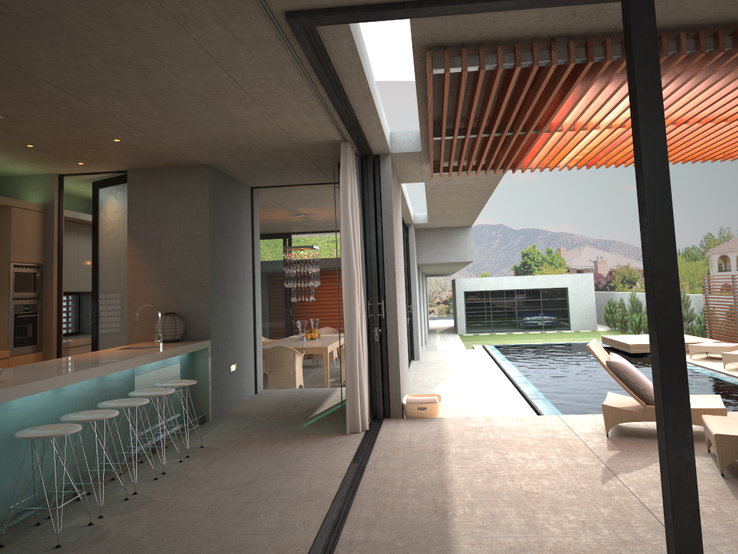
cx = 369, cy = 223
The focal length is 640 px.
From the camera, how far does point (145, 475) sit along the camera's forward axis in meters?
5.08

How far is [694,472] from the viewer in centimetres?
294

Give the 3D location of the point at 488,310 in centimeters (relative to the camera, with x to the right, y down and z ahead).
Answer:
(600, 438, 3206)

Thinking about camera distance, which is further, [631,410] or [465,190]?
[465,190]

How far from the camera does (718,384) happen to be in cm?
1016

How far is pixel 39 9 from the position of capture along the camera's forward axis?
3.39 m

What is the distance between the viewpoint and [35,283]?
745cm

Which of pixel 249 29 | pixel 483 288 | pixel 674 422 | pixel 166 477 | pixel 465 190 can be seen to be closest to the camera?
pixel 674 422

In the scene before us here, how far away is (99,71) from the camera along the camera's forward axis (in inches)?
170

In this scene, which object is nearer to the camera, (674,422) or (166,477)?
(674,422)

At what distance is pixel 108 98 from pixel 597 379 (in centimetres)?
944

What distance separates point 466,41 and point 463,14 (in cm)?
52

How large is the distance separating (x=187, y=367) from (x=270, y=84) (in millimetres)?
3699

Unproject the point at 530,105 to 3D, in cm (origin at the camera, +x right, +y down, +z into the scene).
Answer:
(124, -90, 489)

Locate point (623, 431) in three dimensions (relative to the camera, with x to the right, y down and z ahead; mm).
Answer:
(2390, 1957, 5992)

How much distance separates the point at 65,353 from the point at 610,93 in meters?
6.97

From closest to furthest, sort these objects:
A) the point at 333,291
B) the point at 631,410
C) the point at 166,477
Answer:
the point at 166,477, the point at 631,410, the point at 333,291

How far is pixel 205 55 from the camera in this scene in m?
4.12

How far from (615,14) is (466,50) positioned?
93cm

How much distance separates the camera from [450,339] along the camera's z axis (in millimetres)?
28662

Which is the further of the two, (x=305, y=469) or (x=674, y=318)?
(x=305, y=469)

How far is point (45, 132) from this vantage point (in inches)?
230

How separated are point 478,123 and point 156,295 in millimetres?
4225
